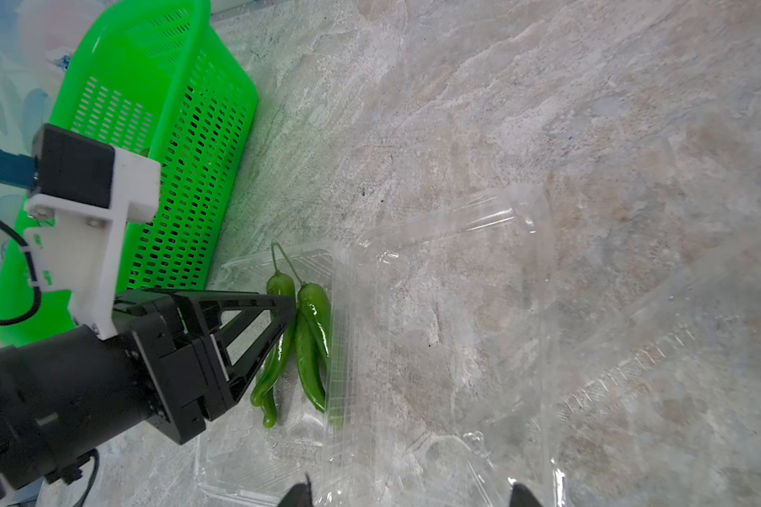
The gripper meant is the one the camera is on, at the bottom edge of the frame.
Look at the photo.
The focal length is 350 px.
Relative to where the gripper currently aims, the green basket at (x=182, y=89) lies 20.9 centimeters left and 11.2 centimeters up.
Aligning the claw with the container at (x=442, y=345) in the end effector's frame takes 1.8 centimeters right and 5.2 centimeters down.
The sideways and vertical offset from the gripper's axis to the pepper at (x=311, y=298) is 8.3 centimeters left and 2.8 centimeters down.
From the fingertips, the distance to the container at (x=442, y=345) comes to 16.5 centimeters.
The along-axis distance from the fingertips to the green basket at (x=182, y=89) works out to 28.8 centimeters.
